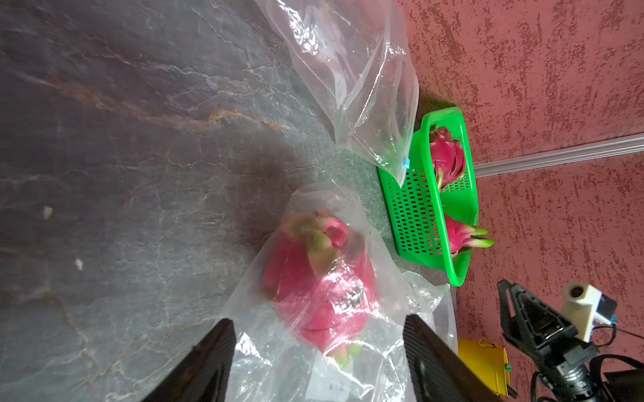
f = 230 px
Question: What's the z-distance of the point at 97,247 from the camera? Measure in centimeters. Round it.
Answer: 13

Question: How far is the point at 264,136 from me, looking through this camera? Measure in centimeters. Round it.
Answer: 23

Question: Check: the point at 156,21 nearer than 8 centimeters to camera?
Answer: no

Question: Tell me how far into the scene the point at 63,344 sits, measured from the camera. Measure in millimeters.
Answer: 116

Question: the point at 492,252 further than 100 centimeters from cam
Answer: no

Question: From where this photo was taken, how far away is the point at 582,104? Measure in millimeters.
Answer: 500

